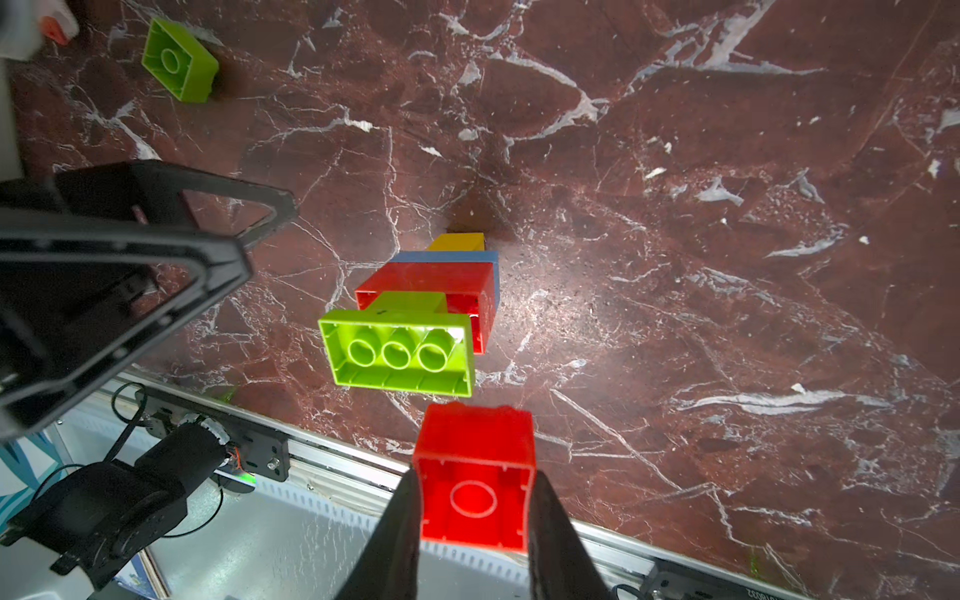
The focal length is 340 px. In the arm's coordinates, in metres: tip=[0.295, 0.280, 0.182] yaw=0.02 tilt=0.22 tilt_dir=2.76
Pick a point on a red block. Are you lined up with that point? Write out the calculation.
Red block: at (475, 457)
Where the gripper would land: (474, 486)
Offset right in the image ≈ 0.000 m
Offset up in the image ≈ 0.014 m
Image right, in the arm's axes = (cos(yaw), sin(yaw)) = (cos(0.02), sin(0.02)) = (1.000, 0.020)
Image up, in the arm's axes = (-sin(yaw), cos(yaw)) = (-0.020, 1.000)
Move = offset right * image right + offset up * image up = 0.000 * (1.000, 0.020) + 0.014 * (-0.020, 1.000) = (0.000, 0.014) m
New position = tip + move = (0.295, 0.280) + (0.000, 0.014) = (0.295, 0.294) m
Distance to move = sqrt(0.000^2 + 0.014^2) = 0.014 m
Lined up (within 0.02 m)? 0.014 < 0.02, so yes
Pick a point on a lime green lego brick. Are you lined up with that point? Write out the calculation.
Lime green lego brick: at (178, 61)
Where the gripper would land: (474, 486)
Offset right in the image ≈ -0.241 m
Offset up in the image ≈ 0.135 m
Image right, in the arm's axes = (cos(yaw), sin(yaw)) = (cos(0.02), sin(0.02)) = (1.000, 0.020)
Image up, in the arm's axes = (-sin(yaw), cos(yaw)) = (-0.020, 1.000)
Move = offset right * image right + offset up * image up = -0.241 * (1.000, 0.020) + 0.135 * (-0.020, 1.000) = (-0.244, 0.130) m
New position = tip + move = (0.295, 0.280) + (-0.244, 0.130) = (0.051, 0.410) m
Distance to move = sqrt((-0.244)^2 + 0.130^2) = 0.276 m
Lined up (within 0.02 m)? 0.276 >= 0.02, so no
